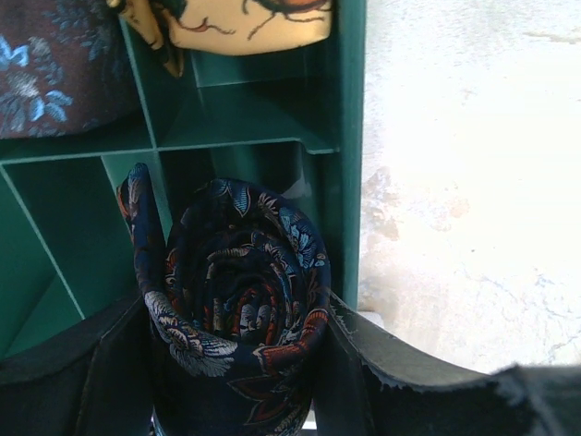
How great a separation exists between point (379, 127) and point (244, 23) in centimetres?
11.2

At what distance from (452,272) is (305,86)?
0.485ft

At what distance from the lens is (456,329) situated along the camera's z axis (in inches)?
10.82

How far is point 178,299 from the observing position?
0.357ft

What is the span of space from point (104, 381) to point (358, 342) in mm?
54

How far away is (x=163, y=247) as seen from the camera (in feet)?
0.387

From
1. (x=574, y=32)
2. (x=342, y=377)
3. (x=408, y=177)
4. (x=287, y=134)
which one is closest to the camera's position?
(x=342, y=377)

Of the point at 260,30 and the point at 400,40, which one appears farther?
the point at 400,40

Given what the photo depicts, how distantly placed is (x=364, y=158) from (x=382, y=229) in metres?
0.047

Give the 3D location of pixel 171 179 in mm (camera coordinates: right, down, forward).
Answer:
(-42, -13, 137)

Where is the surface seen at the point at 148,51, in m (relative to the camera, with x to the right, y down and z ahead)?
(-0.042, -0.049, 0.114)

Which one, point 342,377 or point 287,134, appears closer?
point 342,377

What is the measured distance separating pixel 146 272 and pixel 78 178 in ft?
0.309

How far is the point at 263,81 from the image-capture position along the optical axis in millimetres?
174

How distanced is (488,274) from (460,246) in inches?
1.19

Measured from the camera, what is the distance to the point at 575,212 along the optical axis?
0.722 ft

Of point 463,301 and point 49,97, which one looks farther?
point 463,301

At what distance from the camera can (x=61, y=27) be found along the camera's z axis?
9.4 cm

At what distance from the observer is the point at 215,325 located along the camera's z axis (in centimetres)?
11.9

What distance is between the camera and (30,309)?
21.7 centimetres

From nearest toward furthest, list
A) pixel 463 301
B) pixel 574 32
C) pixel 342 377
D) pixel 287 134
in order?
pixel 342 377
pixel 287 134
pixel 574 32
pixel 463 301

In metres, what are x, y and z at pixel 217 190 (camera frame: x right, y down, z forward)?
(-0.025, -0.009, 0.133)

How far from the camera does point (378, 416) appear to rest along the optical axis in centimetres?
6.4
